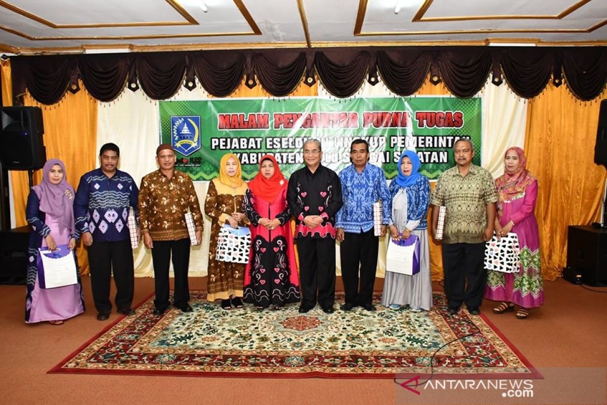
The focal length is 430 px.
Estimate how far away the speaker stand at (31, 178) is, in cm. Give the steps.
Opposite edges: (28, 169), (29, 189)
Actual span ~ 23.0 cm
Span in the image = sqrt((29 - 28)**2 + (189 - 169)**2) = 20 px
Distance from the camera = focal length * actual span / span in the image = 430 * 23.0 / 20 = 494.5 cm
